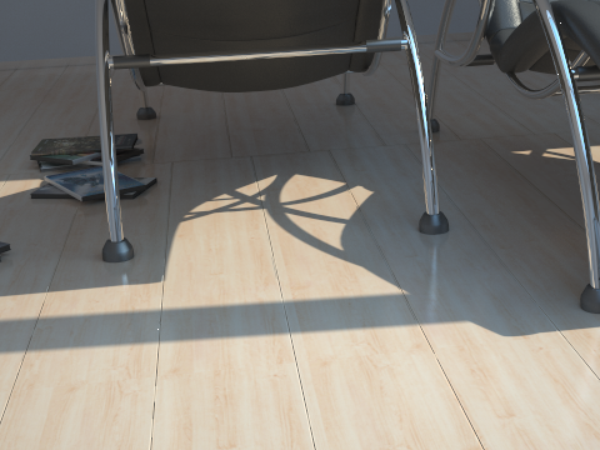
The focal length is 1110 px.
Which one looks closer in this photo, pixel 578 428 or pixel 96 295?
pixel 578 428

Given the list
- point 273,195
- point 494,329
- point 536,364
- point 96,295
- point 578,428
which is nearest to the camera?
point 578,428

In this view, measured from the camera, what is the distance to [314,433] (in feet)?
5.68

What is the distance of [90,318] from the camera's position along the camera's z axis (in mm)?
2287

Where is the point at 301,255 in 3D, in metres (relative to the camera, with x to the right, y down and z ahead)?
(0.01, 0.07, 2.59)

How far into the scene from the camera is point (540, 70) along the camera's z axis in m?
2.92

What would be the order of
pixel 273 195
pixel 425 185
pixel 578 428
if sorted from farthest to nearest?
pixel 273 195
pixel 425 185
pixel 578 428

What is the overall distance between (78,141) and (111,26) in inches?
85.8

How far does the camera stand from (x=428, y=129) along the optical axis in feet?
8.92

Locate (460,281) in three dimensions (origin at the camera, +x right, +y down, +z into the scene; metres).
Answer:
(0.34, 0.12, 2.35)

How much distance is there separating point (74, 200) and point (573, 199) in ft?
4.55

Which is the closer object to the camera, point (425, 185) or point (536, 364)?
point (536, 364)

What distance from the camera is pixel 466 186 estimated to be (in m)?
3.08

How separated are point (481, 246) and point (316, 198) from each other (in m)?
0.64

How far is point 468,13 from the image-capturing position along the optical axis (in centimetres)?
585

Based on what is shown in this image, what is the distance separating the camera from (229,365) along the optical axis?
2007mm

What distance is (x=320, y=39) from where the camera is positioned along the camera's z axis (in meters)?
3.07

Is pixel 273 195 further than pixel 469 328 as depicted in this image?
Yes

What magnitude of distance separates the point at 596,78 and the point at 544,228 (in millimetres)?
514

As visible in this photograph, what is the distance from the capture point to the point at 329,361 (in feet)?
6.54

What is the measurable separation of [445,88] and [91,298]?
2.51 meters

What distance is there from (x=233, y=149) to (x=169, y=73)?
0.58m

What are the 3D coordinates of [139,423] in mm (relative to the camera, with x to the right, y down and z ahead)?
(-261, 323, 1809)
